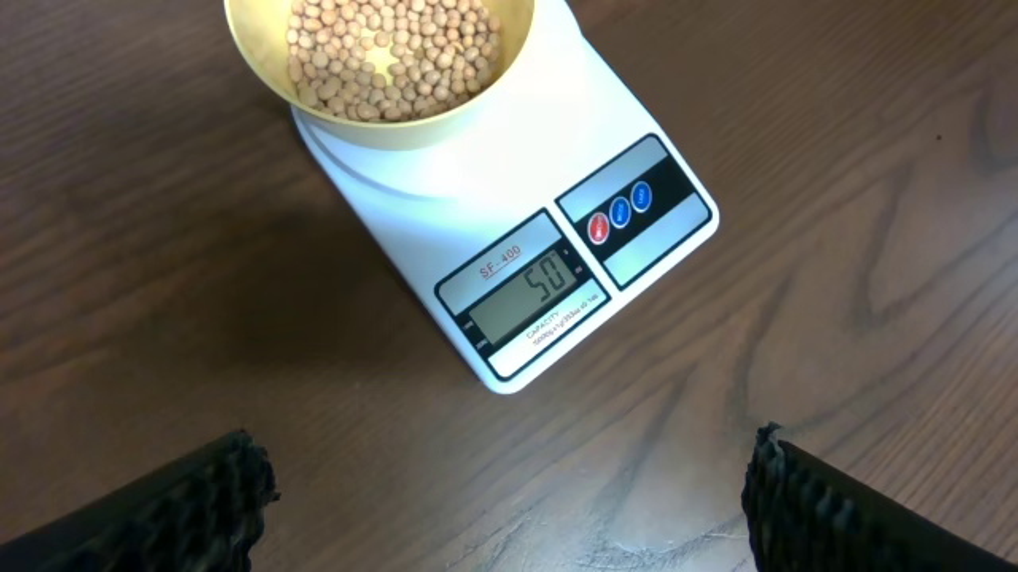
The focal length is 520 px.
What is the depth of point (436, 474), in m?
0.239
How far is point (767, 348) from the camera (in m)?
0.273
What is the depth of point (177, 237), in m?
0.248
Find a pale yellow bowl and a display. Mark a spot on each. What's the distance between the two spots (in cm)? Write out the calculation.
Pale yellow bowl: pixel (390, 135), depth ~ 19.4 cm
Display: pixel (543, 283), depth ~ 24.5 cm
Offset in the image plane ~ 8.2 cm
Depth offset = 24.5 - 19.4 = 5.1 cm
Total distance = sqrt(offset in the image plane**2 + depth offset**2) = sqrt(8.2**2 + 5.1**2) = 9.7 cm
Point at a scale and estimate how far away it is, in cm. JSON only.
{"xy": [532, 216], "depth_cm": 24.7}
